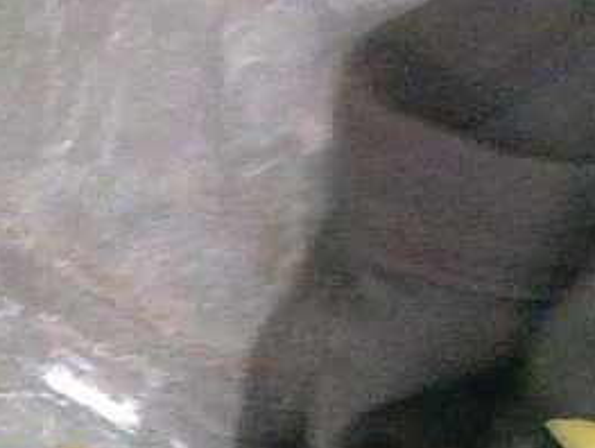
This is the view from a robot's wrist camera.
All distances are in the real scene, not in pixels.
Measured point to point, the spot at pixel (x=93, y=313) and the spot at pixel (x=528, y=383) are 86 millimetres apart.
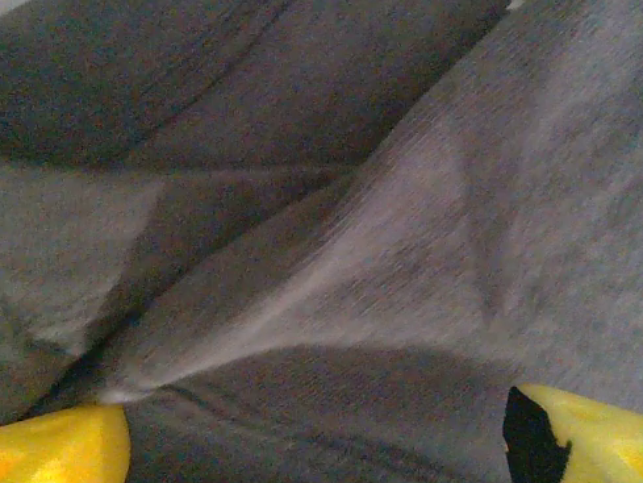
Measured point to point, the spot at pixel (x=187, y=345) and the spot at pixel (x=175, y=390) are 12 millimetres apart.
